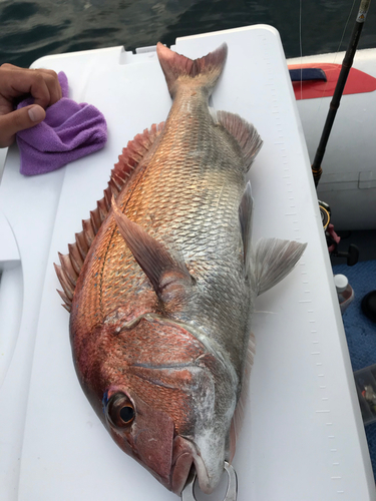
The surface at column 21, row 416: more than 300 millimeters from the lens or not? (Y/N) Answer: Y
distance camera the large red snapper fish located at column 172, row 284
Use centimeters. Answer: 70.8 centimeters
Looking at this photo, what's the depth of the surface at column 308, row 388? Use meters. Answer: 0.772 meters
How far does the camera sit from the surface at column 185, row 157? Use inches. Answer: 35.1 inches
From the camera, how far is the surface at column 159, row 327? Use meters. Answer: 0.673 meters
